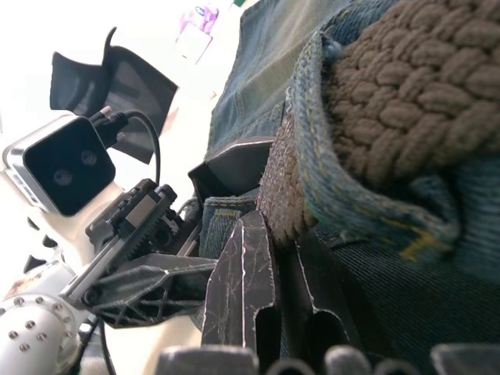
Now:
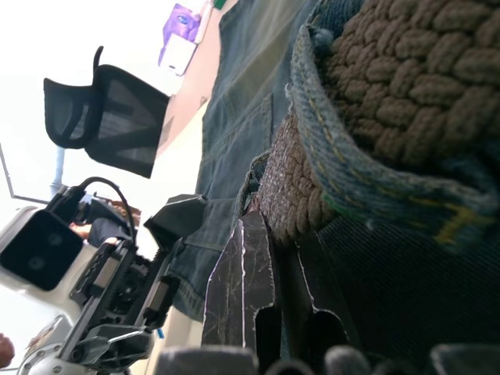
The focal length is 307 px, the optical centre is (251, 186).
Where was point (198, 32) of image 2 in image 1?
[215, 25]
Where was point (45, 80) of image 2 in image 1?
[55, 54]
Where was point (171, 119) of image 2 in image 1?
[177, 108]
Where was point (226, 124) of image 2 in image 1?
[236, 121]
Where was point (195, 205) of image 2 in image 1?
moved
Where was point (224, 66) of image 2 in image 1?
[240, 62]
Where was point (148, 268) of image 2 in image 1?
moved
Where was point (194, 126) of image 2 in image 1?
[202, 118]
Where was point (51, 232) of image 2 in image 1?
moved
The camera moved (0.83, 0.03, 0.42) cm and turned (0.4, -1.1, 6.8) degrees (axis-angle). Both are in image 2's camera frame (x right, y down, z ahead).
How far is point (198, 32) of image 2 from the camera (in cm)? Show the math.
Match in image 1: (215, 25)
Lens distortion: small
Corrected for the turn = (215, 25) rotated by (-0.4, 1.1, -6.8) degrees = (203, 33)
Parallax in x = 203 - 198 = 5 px, too small to triangulate
Estimated depth ~ 65.1 cm
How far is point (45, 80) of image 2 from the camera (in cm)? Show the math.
Match in image 1: (55, 54)
Lens distortion: small
Corrected for the turn = (55, 54) rotated by (-0.4, 1.1, -6.8) degrees = (50, 82)
Parallax in x = 50 - 45 = 5 px, too small to triangulate
Estimated depth ~ 93.2 cm
